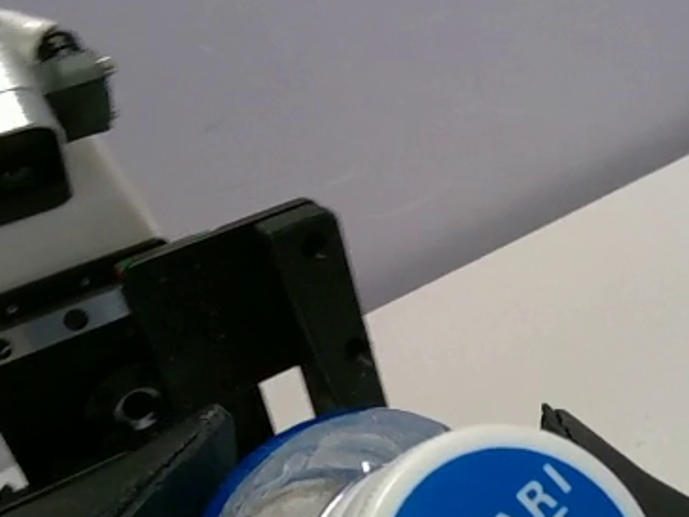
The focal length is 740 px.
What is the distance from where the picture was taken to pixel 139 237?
0.722 feet

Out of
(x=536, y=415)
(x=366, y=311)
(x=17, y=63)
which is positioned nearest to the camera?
(x=17, y=63)

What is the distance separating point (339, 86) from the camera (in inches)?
28.73

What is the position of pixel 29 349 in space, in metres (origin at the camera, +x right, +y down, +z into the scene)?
(-0.084, 0.025, 0.205)

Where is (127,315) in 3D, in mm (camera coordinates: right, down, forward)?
(-61, 17, 216)

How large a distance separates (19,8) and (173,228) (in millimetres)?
224

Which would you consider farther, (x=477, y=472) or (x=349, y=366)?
(x=349, y=366)

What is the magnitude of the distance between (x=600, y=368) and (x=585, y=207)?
251 mm

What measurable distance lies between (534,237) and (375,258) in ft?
0.562

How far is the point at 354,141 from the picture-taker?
0.754 m

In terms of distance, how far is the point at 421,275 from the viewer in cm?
82.7

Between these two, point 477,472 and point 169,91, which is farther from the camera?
point 169,91

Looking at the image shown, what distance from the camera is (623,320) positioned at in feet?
1.991

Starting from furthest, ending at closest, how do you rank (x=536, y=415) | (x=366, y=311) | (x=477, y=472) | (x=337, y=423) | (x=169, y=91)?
(x=366, y=311) > (x=169, y=91) > (x=536, y=415) > (x=337, y=423) > (x=477, y=472)

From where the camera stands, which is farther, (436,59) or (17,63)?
(436,59)

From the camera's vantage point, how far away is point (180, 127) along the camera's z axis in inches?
28.56

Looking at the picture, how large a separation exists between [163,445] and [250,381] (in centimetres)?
11.0

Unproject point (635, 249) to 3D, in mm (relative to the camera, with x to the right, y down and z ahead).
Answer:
(274, -9, 680)

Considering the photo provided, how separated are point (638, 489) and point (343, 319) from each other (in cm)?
13.1

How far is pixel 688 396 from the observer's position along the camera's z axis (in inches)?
20.14

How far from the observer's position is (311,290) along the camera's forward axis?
0.215m

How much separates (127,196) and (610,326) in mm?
492

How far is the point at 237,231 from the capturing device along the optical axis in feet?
0.709
